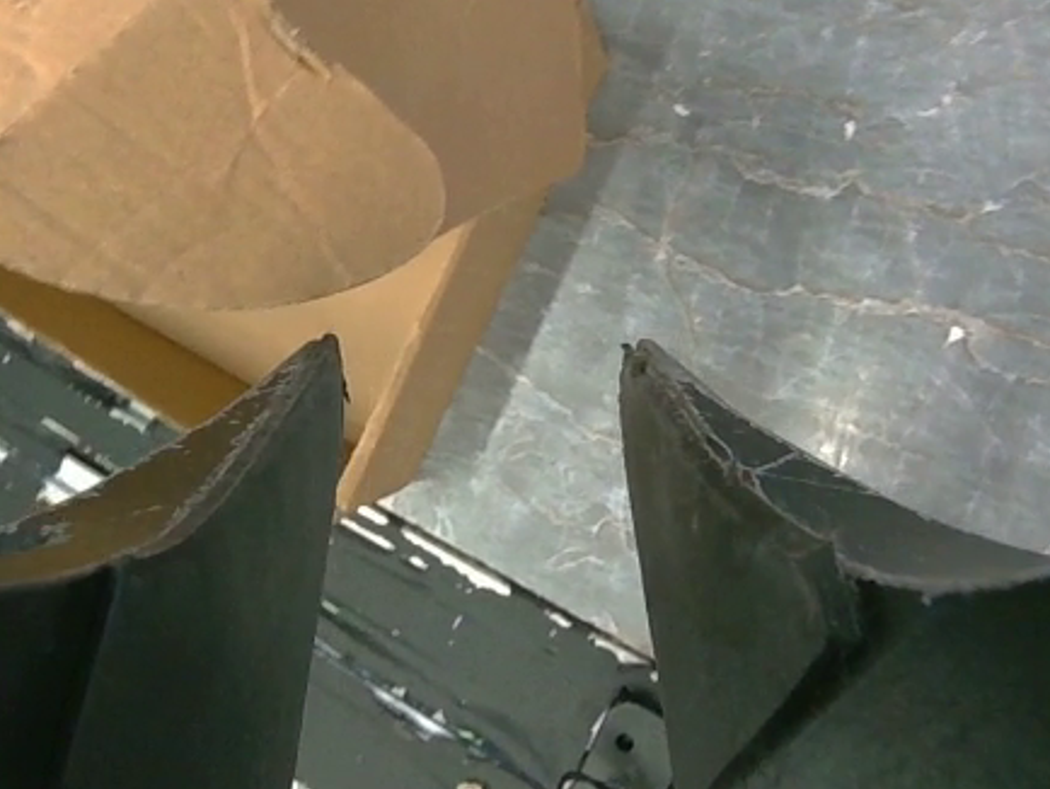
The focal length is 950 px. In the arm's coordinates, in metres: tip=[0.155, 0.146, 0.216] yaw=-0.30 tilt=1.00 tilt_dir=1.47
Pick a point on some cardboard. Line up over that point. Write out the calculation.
Cardboard: pixel (187, 107)
Spot straight below the gripper: (647, 346)
Gap right in the image ≈ -0.030 m
Gap up in the image ≈ 0.035 m
Image right, in the arm's axes = (cos(yaw), sin(yaw)) = (cos(-0.30), sin(-0.30)) = (0.955, -0.296)
Image up, in the arm's axes = (-sin(yaw), cos(yaw)) = (0.296, 0.955)
Move = gap right × image right + gap up × image up = -0.030 × (0.955, -0.296) + 0.035 × (0.296, 0.955) = (-0.018, 0.042) m
New position = tip + move = (0.155, 0.146) + (-0.018, 0.042) = (0.137, 0.188) m
Distance to move = √((-0.018)² + 0.042²) = 0.046 m
Lined up before moving (within 0.02 m)? 0.046 ≥ 0.02, so no
